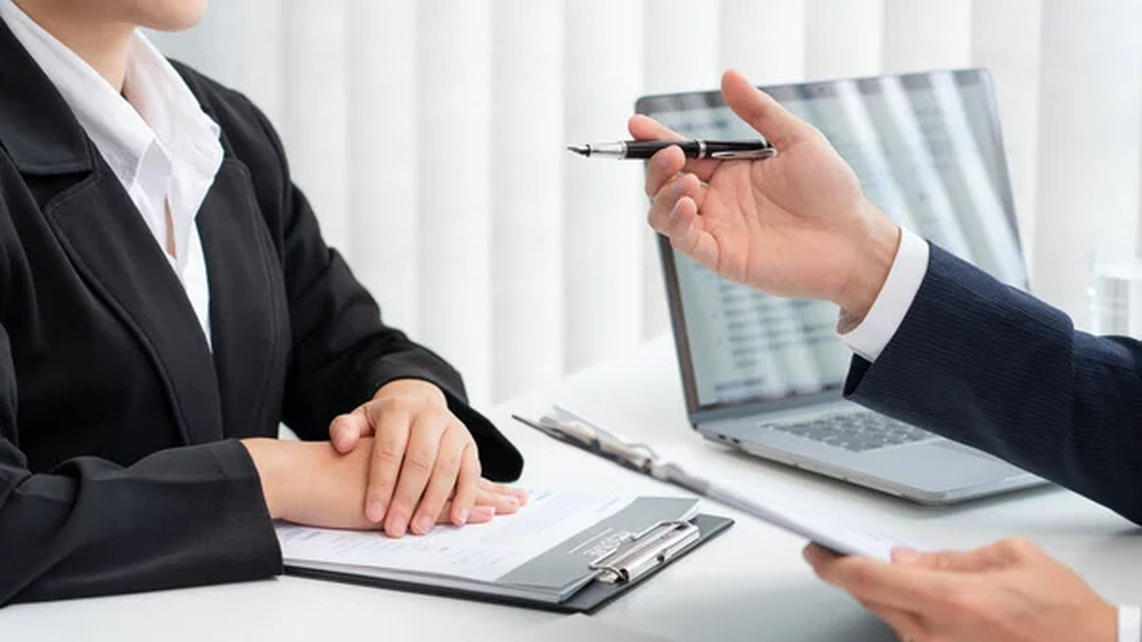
Seen from the camera, the white shirt cuff at x=891, y=301 lies at a depth of 1.44 meters.
The range from the camera to the black fountain pen is 1.47 meters.
The distance between the camera and the laptop comes out to 1.80 meters.
